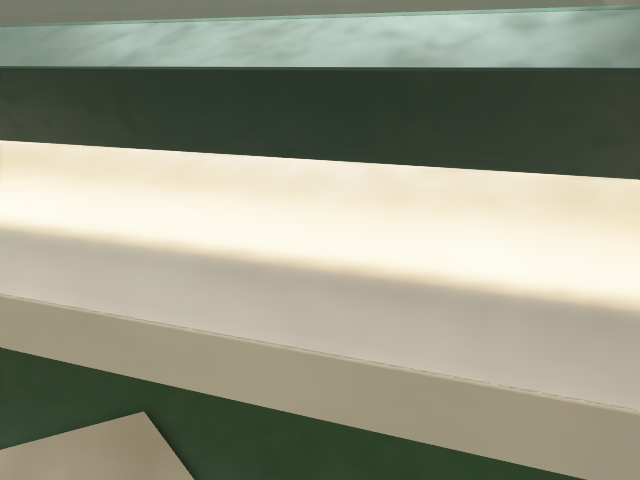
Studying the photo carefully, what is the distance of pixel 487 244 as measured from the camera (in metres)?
0.304

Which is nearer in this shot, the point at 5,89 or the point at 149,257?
the point at 149,257

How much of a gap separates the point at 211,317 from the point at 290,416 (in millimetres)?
619

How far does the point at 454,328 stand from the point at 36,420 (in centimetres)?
91.1

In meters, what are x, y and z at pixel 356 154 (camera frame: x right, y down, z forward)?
(0.022, -0.051, 0.308)

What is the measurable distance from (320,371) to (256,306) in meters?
0.052

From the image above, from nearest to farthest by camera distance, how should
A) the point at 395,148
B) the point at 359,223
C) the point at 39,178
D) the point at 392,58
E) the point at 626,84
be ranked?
1. the point at 626,84
2. the point at 392,58
3. the point at 395,148
4. the point at 359,223
5. the point at 39,178

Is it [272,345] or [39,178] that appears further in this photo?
[39,178]

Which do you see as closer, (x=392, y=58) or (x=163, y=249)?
(x=392, y=58)

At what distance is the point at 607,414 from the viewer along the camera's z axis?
0.225m

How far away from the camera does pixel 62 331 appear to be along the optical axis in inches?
13.27

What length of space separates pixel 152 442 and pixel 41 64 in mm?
681

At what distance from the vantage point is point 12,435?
904 millimetres

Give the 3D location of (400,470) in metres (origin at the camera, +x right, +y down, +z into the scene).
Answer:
(0.119, 0.341, 0.769)

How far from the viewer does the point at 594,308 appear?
26.0 centimetres

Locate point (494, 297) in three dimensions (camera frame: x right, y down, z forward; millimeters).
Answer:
(92, 30, 274)

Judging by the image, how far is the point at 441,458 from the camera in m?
0.774

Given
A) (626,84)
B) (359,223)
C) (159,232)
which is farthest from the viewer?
(159,232)

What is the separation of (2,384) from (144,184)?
2.677 ft

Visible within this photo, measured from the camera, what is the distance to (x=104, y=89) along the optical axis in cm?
33.3

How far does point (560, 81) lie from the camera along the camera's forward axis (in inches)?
9.63

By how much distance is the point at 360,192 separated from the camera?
1.172 feet

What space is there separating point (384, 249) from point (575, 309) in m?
0.107
